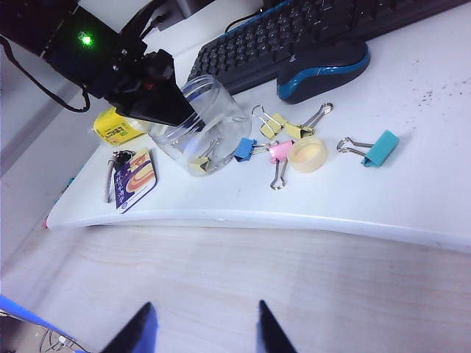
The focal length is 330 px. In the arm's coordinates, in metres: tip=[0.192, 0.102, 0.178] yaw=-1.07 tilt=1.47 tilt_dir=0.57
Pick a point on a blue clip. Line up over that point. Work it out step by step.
Blue clip: at (246, 148)
Going straight down, the gripper lands: below the picture
Error right in the picture ≈ -0.050 m
Error up in the picture ≈ 0.239 m
Picture right, in the arm's axes = (cos(yaw), sin(yaw)) = (cos(-1.07), sin(-1.07)) = (0.480, -0.877)
Picture up, in the arm's axes = (-sin(yaw), cos(yaw)) = (0.877, 0.480)
Move = error right × picture right + error up × picture up = -0.050 × (0.480, -0.877) + 0.239 × (0.877, 0.480) = (0.186, 0.159) m
Goal = tip + move = (0.192, 0.102) + (0.186, 0.159) = (0.378, 0.261) m
Length of the move = √(0.186² + 0.159²) = 0.245 m
Already lined up (within 0.02 m)? 0.245 ≥ 0.02, so no
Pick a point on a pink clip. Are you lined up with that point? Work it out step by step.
Pink clip: at (280, 153)
Going straight down, the gripper lands: below the picture
Error right in the picture ≈ -0.013 m
Error up in the picture ≈ 0.205 m
Picture right, in the arm's axes = (cos(yaw), sin(yaw)) = (cos(-1.07), sin(-1.07)) = (0.480, -0.877)
Picture up, in the arm's axes = (-sin(yaw), cos(yaw)) = (0.877, 0.480)
Move = error right × picture right + error up × picture up = -0.013 × (0.480, -0.877) + 0.205 × (0.877, 0.480) = (0.174, 0.110) m
Goal = tip + move = (0.192, 0.102) + (0.174, 0.110) = (0.366, 0.212) m
Length of the move = √(0.174² + 0.110²) = 0.206 m
Lined up (within 0.02 m)? 0.206 ≥ 0.02, so no
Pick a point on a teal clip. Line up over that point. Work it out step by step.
Teal clip: at (379, 148)
Going straight down, the gripper lands: below the picture
Error right in the picture ≈ 0.062 m
Error up in the picture ≈ 0.147 m
Picture right, in the arm's axes = (cos(yaw), sin(yaw)) = (cos(-1.07), sin(-1.07)) = (0.480, -0.877)
Picture up, in the arm's axes = (-sin(yaw), cos(yaw)) = (0.877, 0.480)
Move = error right × picture right + error up × picture up = 0.062 × (0.480, -0.877) + 0.147 × (0.877, 0.480) = (0.159, 0.016) m
Goal = tip + move = (0.192, 0.102) + (0.159, 0.016) = (0.351, 0.118) m
Length of the move = √(0.159² + 0.016²) = 0.160 m
Already lined up (within 0.02 m)? 0.160 ≥ 0.02, so no
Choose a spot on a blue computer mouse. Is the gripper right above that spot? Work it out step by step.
Blue computer mouse: at (324, 70)
Going straight down, the gripper lands: below the picture
Error right in the picture ≈ 0.053 m
Error up in the picture ≈ 0.263 m
Picture right, in the arm's axes = (cos(yaw), sin(yaw)) = (cos(-1.07), sin(-1.07)) = (0.480, -0.877)
Picture up, in the arm's axes = (-sin(yaw), cos(yaw)) = (0.877, 0.480)
Move = error right × picture right + error up × picture up = 0.053 × (0.480, -0.877) + 0.263 × (0.877, 0.480) = (0.256, 0.080) m
Goal = tip + move = (0.192, 0.102) + (0.256, 0.080) = (0.448, 0.182) m
Length of the move = √(0.256² + 0.080²) = 0.268 m
Lined up (within 0.02 m)? 0.268 ≥ 0.02, so no
